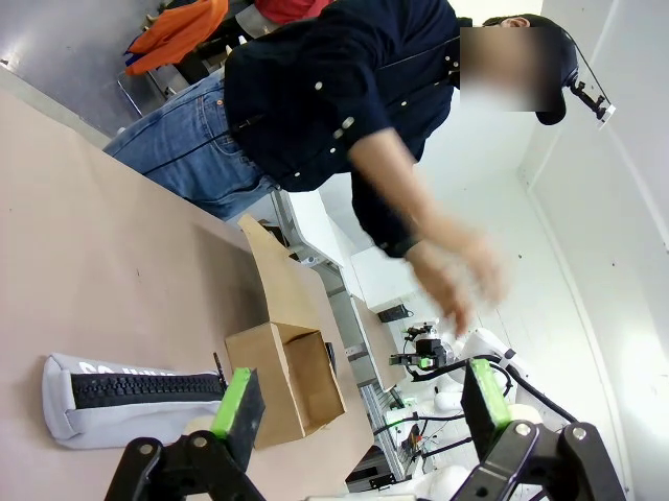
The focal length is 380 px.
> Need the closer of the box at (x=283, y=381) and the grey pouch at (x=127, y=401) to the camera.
the grey pouch
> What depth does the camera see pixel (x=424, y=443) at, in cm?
241.2 cm
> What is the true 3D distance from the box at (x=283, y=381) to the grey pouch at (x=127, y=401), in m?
0.299 m
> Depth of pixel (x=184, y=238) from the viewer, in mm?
575 mm
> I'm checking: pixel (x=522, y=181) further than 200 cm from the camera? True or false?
true
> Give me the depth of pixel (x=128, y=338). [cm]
37.5 cm
